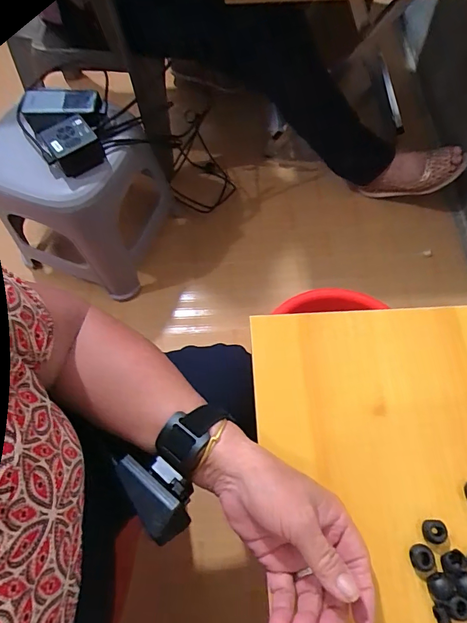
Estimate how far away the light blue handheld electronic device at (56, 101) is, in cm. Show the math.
Edge pixels: (22, 101), (101, 101)
Physical size ≈ 12.6 cm
Size in the image = 101 - 22 = 79 px
Focal length ≈ 400 px
Depth = focal length * physical size / size in the image = 400 * 12.6 / 79 = 63.8 cm
